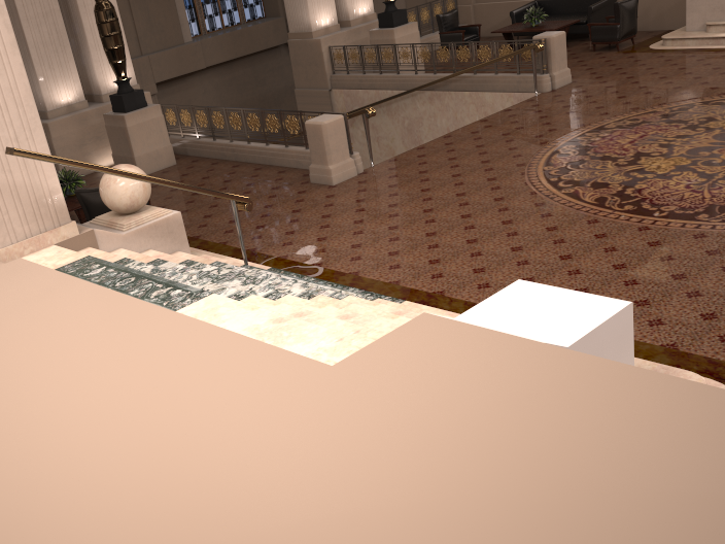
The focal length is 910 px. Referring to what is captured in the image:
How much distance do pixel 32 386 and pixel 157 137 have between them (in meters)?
9.32

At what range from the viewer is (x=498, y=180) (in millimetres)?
10882

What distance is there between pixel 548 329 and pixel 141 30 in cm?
1971

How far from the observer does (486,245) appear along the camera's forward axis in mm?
9003

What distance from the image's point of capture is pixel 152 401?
489 cm

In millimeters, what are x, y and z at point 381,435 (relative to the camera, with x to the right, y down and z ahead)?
(90, 767, 4227)

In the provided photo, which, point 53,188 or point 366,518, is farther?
point 53,188

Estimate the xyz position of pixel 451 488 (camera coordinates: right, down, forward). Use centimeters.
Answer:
(37, 91, 376)

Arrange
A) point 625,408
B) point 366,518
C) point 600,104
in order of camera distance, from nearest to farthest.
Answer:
point 366,518
point 625,408
point 600,104

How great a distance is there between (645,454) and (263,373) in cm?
212

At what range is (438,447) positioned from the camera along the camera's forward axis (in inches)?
160

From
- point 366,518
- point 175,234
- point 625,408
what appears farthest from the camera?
point 175,234

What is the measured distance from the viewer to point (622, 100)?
530 inches

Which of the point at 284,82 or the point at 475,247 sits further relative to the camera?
the point at 284,82

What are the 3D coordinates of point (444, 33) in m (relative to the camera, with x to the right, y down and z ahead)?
(1.64, -4.83, 19.14)

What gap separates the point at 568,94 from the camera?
14381 millimetres

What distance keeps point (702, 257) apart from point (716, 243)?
313 millimetres

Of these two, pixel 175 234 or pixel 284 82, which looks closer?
pixel 175 234

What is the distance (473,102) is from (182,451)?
40.5 ft

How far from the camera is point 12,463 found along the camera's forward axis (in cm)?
448

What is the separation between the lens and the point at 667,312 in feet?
23.3

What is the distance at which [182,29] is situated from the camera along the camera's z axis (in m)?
23.7

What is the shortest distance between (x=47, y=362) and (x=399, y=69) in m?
12.4
